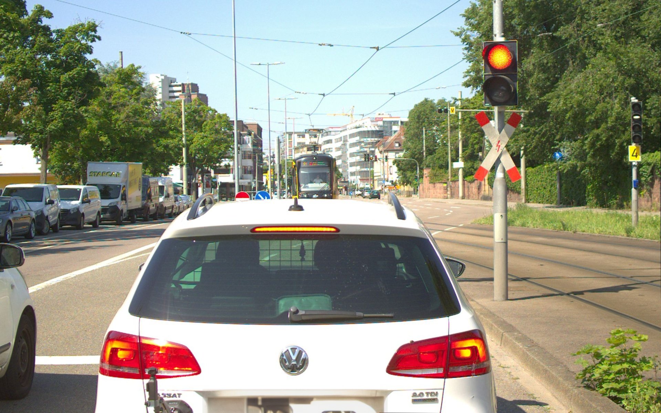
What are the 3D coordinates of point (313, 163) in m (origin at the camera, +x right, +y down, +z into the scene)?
(-0.83, -2.22, 67.55)

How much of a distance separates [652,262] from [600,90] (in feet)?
108

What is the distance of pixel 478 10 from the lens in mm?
59577

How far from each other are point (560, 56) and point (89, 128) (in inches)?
889

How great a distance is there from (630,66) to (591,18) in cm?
485

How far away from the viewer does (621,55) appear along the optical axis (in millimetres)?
51864

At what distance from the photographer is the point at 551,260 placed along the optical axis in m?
21.5

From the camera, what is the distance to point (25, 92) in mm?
46515

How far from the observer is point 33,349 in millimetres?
8555

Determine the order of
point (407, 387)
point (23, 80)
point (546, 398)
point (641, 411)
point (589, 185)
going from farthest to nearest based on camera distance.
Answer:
point (589, 185), point (23, 80), point (546, 398), point (641, 411), point (407, 387)

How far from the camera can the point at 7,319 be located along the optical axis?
25.4 ft

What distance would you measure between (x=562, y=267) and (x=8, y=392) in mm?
12853

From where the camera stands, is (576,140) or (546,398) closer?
(546,398)

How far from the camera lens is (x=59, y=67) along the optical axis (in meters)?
57.3

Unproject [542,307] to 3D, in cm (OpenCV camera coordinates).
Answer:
(240, 117, 1317)

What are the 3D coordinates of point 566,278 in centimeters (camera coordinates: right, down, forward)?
(349, 111, 1726)

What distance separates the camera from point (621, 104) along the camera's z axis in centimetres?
5138

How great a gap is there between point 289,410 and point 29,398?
430 centimetres

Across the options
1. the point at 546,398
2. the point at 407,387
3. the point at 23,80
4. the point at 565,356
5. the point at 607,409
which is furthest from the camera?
the point at 23,80

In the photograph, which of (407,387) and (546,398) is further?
(546,398)

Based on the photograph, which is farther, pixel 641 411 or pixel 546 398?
pixel 546 398

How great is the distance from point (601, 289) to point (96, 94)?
43878 mm

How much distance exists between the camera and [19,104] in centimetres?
4711
